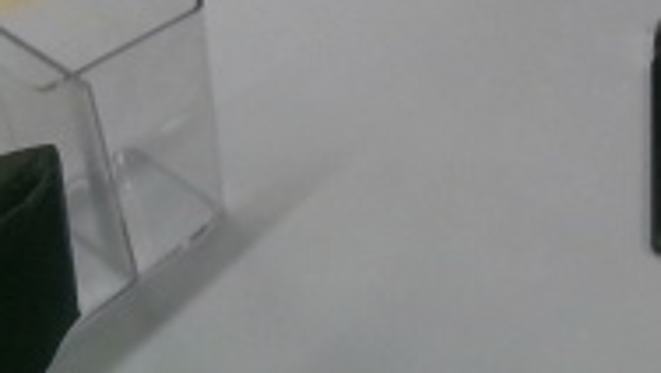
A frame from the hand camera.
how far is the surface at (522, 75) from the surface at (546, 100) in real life approx 1.9 cm
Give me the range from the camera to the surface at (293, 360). Its depth is about 23.1 cm.
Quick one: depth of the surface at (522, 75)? Close to 33.3 cm.
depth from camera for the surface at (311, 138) Close to 30.3 cm.
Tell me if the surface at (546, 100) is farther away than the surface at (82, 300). yes
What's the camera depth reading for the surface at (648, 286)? The camera is 25.0 cm from the surface at (648, 286).
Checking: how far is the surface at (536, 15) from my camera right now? Somewhere near 37.0 cm.
